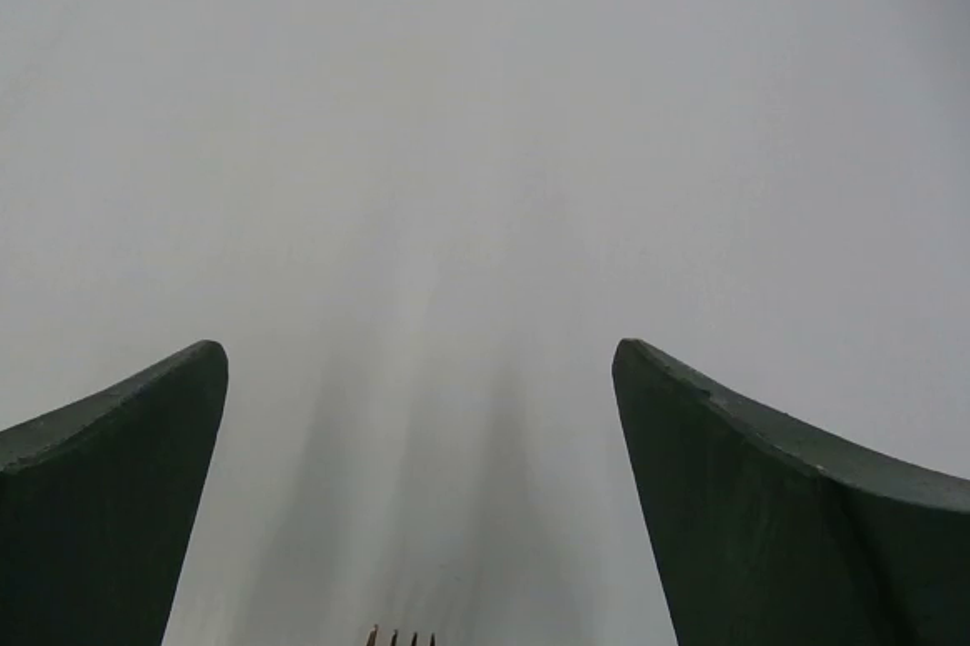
From the end effector fingertips to the copper-coloured fork it is 9.2 centimeters.
